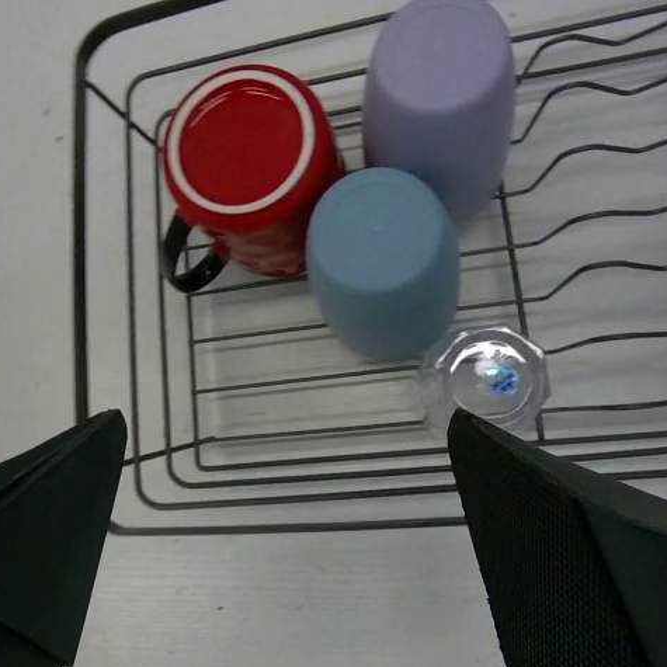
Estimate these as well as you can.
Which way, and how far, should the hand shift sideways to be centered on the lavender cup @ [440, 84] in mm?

61 millimetres to the right

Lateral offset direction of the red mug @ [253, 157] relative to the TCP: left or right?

left

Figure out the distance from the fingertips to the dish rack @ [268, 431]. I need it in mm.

~195 millimetres

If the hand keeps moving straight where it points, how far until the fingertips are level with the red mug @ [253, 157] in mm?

~143 millimetres

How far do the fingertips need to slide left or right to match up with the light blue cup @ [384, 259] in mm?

38 millimetres to the right

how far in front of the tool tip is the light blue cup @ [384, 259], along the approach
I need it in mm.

~78 millimetres

